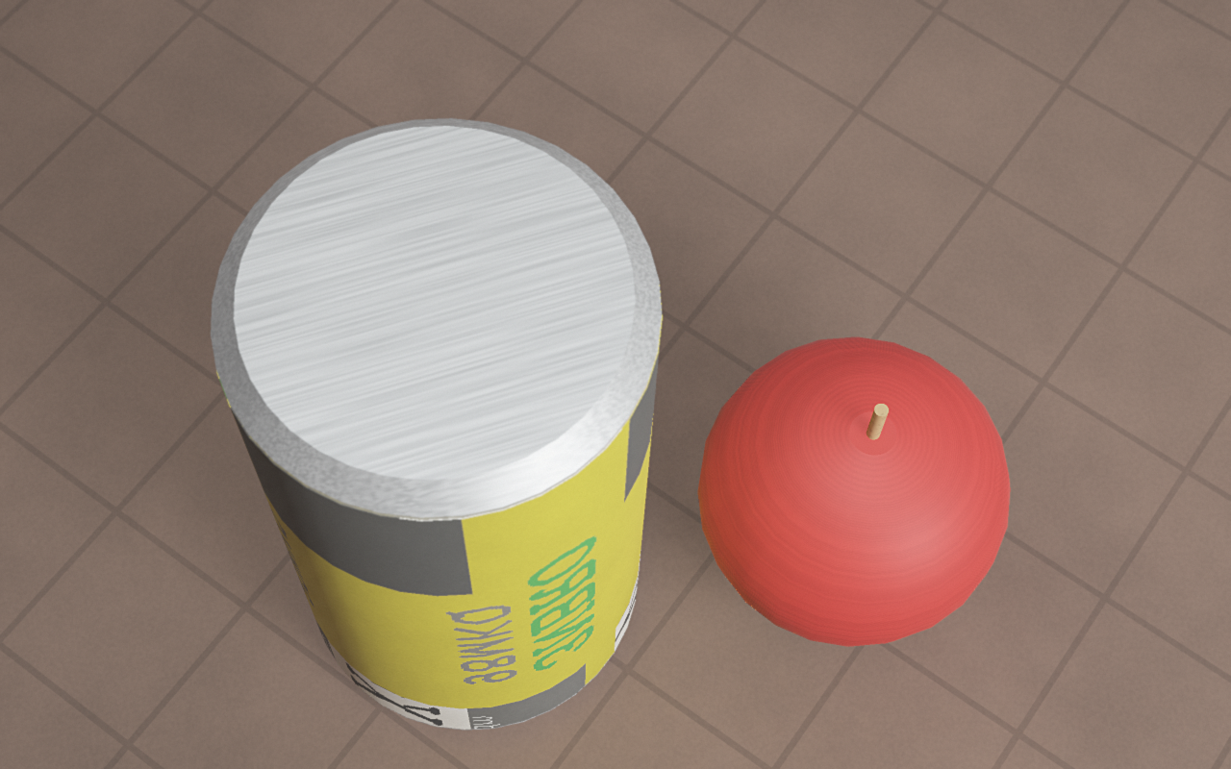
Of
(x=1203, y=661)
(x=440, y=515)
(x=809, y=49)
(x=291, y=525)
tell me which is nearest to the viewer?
(x=440, y=515)

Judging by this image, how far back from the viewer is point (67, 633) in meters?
0.372

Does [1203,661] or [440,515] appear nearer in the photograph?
[440,515]

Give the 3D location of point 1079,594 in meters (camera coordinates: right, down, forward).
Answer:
(0.095, 0.043, 0.380)

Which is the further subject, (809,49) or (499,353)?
(809,49)

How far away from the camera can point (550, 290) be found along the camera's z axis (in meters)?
0.270

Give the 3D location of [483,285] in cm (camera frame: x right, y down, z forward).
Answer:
(-1.9, -1.4, 27.0)

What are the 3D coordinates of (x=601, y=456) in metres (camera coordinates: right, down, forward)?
(-0.002, 0.010, 0.266)

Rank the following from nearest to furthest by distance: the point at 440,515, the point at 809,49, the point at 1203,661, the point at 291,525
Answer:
the point at 440,515, the point at 291,525, the point at 1203,661, the point at 809,49

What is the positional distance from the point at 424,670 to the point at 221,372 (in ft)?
0.271

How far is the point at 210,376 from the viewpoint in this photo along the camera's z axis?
1.304 feet

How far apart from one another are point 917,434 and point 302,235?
0.402ft

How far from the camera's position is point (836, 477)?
1.089 feet

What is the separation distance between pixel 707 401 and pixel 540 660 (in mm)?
87

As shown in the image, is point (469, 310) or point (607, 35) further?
point (607, 35)

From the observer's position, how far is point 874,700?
0.370 metres

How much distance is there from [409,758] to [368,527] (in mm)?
111

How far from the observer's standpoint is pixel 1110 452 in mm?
394

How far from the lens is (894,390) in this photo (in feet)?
1.114

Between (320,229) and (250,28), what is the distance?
7.05 inches

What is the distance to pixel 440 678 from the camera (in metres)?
0.330

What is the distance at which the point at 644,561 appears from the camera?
381mm
